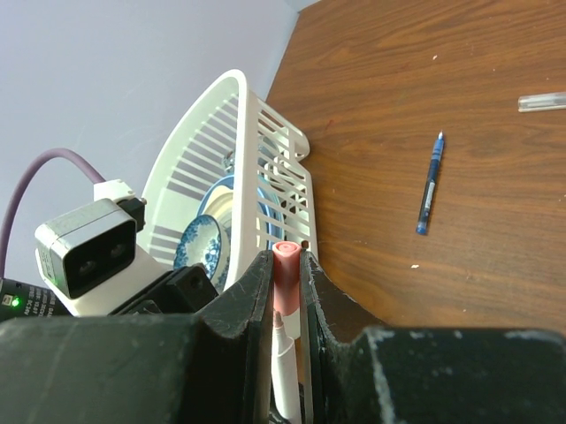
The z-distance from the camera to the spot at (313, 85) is 628 mm.
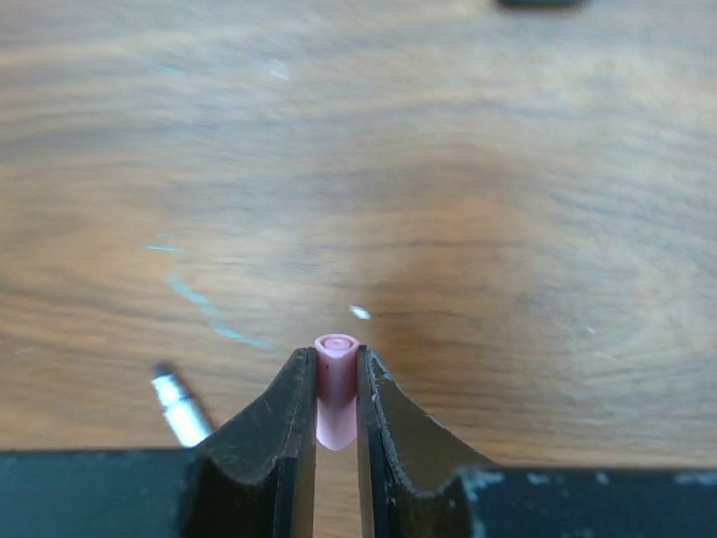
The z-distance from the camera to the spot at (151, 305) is 191 mm.
